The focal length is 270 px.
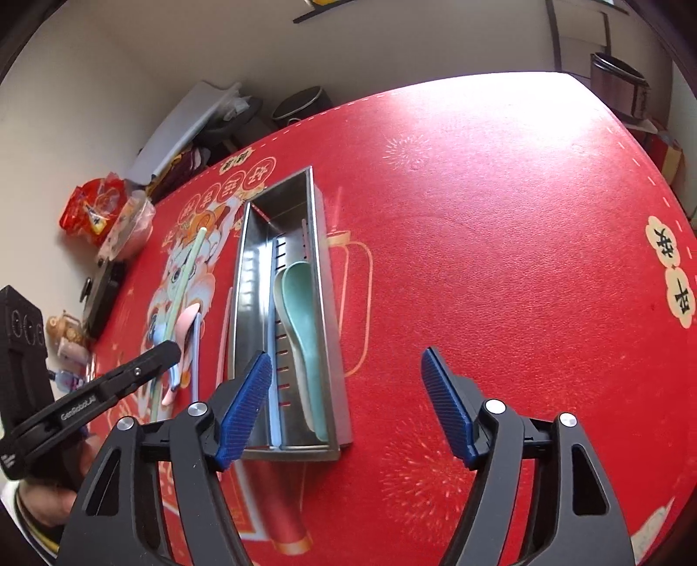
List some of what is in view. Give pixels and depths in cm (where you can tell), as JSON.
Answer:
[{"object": "green stick", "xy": [187, 270], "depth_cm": 38.3}, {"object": "light blue chopstick", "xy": [272, 334], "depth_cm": 24.6}, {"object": "tray", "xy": [331, 331]}]

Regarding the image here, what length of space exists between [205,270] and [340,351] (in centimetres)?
25.6

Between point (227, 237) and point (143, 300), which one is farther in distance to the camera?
point (143, 300)

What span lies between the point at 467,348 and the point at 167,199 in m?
0.826

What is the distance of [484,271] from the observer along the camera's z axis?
0.616 feet

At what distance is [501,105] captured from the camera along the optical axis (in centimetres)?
25.4

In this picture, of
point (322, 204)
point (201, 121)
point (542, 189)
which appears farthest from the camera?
point (201, 121)

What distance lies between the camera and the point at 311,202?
247mm

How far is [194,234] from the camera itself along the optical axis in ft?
1.403

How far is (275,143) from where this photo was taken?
44.3 centimetres

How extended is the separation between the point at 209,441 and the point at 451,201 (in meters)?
0.251

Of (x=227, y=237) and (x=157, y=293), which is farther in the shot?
(x=157, y=293)

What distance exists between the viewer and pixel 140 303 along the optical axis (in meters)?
0.436

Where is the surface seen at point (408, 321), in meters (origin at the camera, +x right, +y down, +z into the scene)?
(0.049, 0.025, 0.199)

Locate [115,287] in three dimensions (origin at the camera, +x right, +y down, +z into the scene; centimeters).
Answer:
(-63.1, -0.6, 54.5)

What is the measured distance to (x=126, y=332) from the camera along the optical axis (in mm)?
426

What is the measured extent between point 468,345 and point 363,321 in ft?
0.280

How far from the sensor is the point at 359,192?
284 mm
